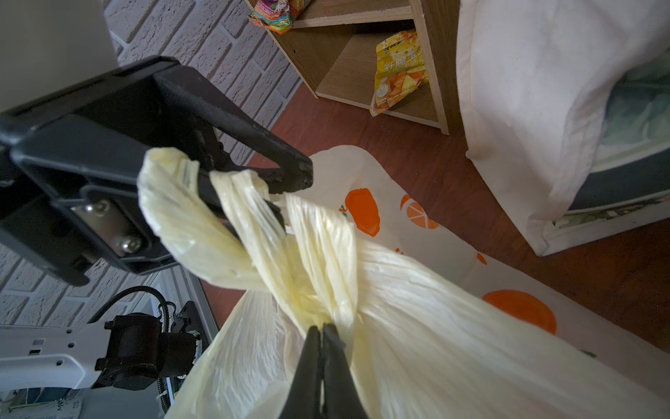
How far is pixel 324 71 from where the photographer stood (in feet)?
1.69

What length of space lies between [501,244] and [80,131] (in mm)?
326

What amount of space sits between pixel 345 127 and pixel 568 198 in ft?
1.16

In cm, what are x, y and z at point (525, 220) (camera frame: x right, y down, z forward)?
(20.1, 1.5, 23.1)

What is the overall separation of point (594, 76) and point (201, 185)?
6.34 inches

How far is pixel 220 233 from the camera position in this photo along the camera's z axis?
79 mm

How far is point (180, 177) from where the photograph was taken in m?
0.08

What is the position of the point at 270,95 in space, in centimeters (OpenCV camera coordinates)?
(-14.1, -28.4, 65.7)

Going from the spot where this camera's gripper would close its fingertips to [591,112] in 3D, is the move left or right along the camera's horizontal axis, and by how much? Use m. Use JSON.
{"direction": "right", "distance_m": 0.112}

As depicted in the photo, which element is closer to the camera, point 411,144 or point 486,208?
point 486,208

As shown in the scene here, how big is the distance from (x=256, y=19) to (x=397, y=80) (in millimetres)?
230

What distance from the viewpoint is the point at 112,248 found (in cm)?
9.3

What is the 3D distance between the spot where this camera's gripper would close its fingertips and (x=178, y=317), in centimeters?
51.4

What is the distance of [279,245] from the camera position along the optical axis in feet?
0.27

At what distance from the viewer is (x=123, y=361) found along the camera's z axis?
0.32 m

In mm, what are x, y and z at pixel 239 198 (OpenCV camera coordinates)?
(-28, -2, 80)

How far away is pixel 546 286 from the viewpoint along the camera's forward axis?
21.6 cm

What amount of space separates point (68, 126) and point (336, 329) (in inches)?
4.65

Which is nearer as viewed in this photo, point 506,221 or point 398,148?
point 506,221

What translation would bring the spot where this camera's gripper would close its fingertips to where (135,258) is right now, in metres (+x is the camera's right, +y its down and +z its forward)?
(-0.076, -0.029, 0.004)

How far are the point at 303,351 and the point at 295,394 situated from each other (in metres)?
0.02

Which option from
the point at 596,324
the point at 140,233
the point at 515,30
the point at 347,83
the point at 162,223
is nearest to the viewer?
the point at 162,223

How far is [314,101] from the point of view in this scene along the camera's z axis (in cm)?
54.5

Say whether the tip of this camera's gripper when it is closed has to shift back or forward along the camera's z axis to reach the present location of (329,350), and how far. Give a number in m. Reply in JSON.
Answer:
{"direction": "back", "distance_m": 0.017}

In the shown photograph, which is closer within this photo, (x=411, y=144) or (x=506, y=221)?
(x=506, y=221)

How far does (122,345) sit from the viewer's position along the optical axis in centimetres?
32.8

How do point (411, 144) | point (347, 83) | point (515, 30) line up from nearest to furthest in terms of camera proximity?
point (515, 30) → point (411, 144) → point (347, 83)
